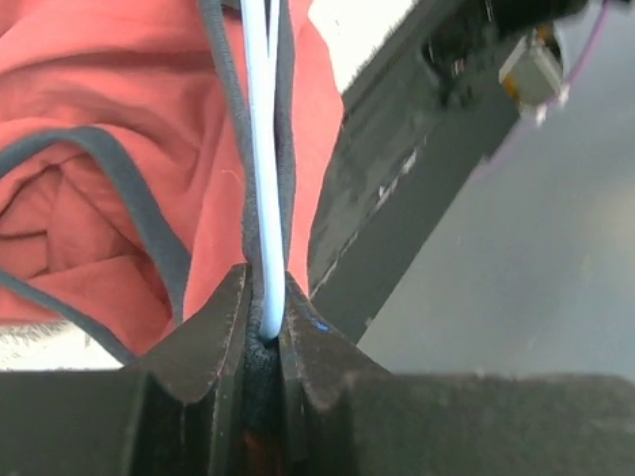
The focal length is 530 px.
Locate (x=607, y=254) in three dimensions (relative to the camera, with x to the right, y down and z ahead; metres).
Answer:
(0.295, 0.016, 0.571)

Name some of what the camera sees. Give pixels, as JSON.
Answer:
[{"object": "hanger", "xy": [258, 88]}]

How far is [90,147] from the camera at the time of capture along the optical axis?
0.257 meters

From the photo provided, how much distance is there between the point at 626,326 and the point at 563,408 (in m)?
0.641

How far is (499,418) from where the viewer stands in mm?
33

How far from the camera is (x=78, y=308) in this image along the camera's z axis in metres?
0.267

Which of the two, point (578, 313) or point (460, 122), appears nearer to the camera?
point (460, 122)

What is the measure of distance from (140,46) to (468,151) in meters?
0.306

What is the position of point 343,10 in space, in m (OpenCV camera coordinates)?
(0.020, -0.172, 0.397)

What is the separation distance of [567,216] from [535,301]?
0.092 meters

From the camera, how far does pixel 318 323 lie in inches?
3.98

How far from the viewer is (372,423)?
0.035 metres

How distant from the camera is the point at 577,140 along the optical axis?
1.777 feet

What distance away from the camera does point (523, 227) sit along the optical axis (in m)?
0.505

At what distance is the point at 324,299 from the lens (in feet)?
1.301

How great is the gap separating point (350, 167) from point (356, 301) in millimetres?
102

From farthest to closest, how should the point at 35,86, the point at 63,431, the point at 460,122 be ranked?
1. the point at 460,122
2. the point at 35,86
3. the point at 63,431

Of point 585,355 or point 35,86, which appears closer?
point 35,86
